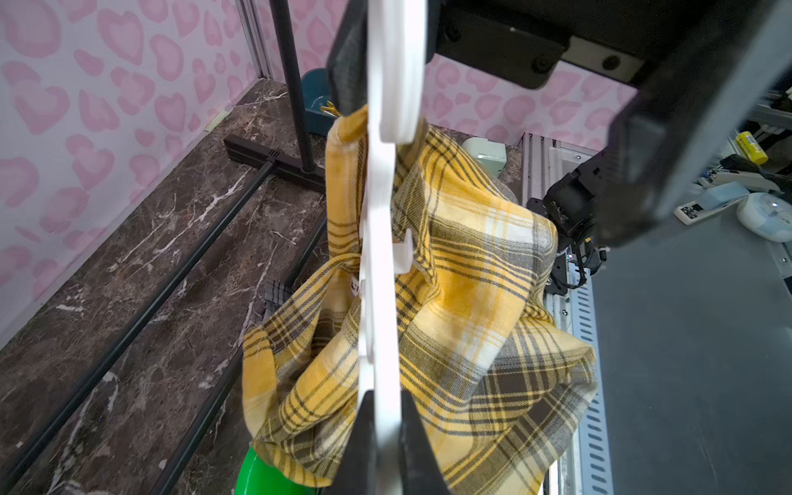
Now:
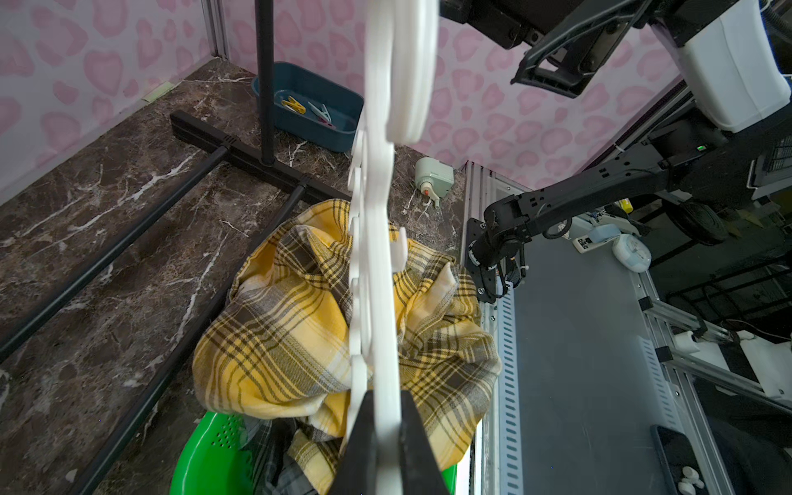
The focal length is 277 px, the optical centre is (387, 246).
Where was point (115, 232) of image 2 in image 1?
[187, 251]
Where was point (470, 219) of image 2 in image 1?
[531, 200]
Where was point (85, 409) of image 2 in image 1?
[170, 408]
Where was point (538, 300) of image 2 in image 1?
[625, 288]
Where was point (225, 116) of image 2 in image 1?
[271, 132]
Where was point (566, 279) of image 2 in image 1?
[666, 259]
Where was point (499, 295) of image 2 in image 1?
[572, 285]
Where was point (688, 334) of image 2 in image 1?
out of view
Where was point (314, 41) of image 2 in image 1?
hidden
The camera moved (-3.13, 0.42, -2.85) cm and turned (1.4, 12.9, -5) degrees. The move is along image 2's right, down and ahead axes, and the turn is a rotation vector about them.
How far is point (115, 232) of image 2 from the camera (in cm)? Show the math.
Match in image 1: (187, 251)
Lens distortion: small
Corrected for the turn = (187, 251) rotated by (-1.4, -12.9, 5) degrees = (72, 235)
Disparity in x = 72 - 115 = -43 px
Pixels from centre = 72 - 387 = -315 px
Depth = (focal length * move right - pixels from centre * move ahead) / disparity = (277 * (-3.13) - (-315) * (-2.85)) / (-43) = (-867.01 - 897.75) / (-43) = -1764.76 / (-43) = 41.0 cm
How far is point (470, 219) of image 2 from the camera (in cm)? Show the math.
Match in image 1: (531, 200)
Lens distortion: small
Corrected for the turn = (531, 200) rotated by (-1.4, -12.9, 5) degrees = (462, 220)
Disparity in x = 462 - 470 = -8 px, too small to triangulate
Depth by eye: about 66.2 cm
